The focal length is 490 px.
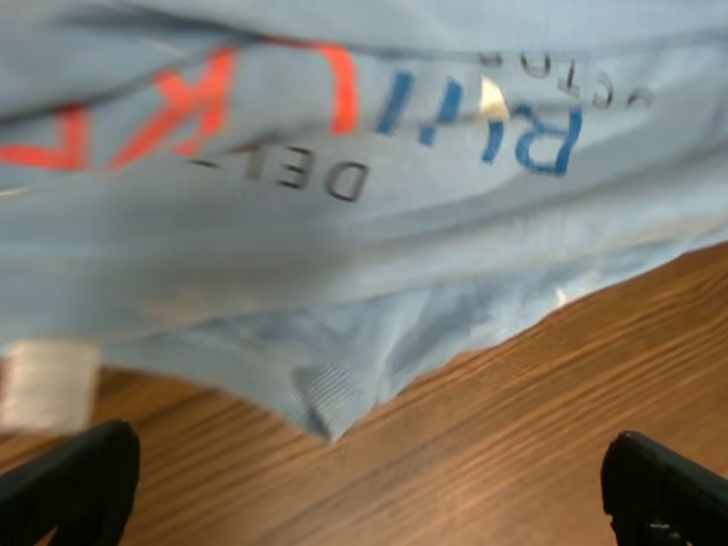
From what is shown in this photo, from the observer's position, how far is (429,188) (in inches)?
7.48

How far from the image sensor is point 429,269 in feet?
0.645

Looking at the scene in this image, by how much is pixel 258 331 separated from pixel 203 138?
0.238 ft

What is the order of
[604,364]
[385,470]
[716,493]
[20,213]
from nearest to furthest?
[716,493] → [20,213] → [385,470] → [604,364]

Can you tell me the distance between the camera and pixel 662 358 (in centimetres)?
22.5

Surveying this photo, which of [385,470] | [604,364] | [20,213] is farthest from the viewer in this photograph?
[604,364]

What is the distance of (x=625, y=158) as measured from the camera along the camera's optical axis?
0.701 feet

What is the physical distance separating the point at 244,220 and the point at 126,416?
0.267 ft

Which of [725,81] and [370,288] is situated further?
[725,81]

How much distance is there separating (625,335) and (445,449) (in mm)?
98

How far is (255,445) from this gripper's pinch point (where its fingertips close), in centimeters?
10.5

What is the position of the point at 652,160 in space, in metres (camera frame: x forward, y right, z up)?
(0.217, 0.130, 0.051)

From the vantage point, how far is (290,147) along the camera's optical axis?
0.180m

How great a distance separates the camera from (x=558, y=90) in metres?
0.206

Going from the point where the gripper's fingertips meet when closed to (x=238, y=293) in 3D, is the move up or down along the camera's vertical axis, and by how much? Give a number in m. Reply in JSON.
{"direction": "up", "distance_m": 0.026}

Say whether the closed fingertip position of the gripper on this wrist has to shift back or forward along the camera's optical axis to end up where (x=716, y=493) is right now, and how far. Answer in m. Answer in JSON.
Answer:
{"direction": "back", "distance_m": 0.028}

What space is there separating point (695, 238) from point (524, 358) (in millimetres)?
101

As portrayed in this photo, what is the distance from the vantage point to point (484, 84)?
0.650 ft

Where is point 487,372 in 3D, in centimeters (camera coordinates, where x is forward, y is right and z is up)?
(20.6, 5.2, -4.2)

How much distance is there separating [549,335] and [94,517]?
18.0cm

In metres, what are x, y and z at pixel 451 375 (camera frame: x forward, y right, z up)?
(0.202, 0.036, -0.042)

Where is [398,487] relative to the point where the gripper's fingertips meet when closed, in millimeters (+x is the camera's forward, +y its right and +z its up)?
(103, 13, -53)

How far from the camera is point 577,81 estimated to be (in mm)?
209

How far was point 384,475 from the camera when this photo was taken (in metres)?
0.197

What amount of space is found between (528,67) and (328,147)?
9.4cm

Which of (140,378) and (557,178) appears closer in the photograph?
(140,378)
